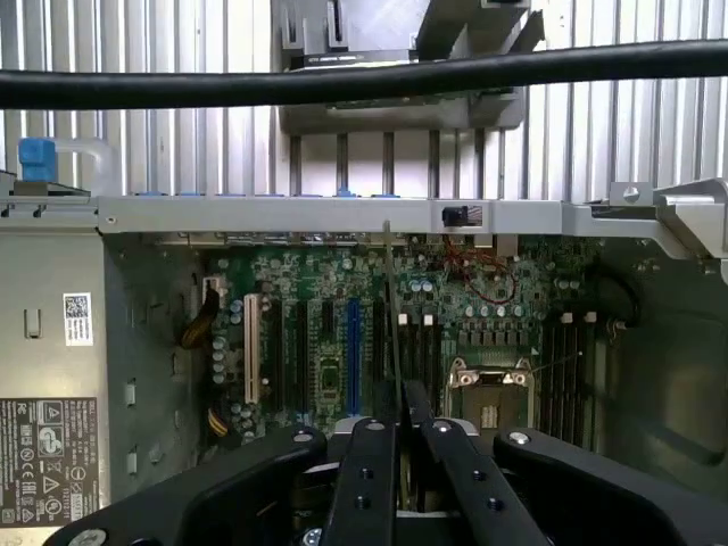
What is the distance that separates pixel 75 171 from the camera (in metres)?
0.36

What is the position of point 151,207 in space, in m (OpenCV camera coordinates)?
(-0.099, -0.033, 0.209)

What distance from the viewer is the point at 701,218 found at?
23.0 centimetres

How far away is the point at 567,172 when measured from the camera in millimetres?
396

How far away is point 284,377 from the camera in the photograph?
36.9cm

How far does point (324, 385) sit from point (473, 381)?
125mm

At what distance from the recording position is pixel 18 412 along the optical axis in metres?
0.21

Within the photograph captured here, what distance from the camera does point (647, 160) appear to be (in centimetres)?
40.0

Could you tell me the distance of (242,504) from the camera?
91mm

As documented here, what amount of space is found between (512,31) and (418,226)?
25.9 cm

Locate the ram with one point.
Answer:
(403, 350)

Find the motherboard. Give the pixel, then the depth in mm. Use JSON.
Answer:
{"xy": [329, 341], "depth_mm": 373}

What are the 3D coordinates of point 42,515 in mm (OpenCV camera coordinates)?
(-157, 117, 218)

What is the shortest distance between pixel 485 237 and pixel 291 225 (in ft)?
0.60

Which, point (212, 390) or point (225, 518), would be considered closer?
point (225, 518)

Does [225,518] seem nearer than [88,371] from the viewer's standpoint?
Yes

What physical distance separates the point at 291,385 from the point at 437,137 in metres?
0.24

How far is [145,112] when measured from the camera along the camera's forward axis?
36.8 cm

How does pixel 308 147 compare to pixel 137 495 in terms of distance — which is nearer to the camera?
pixel 137 495
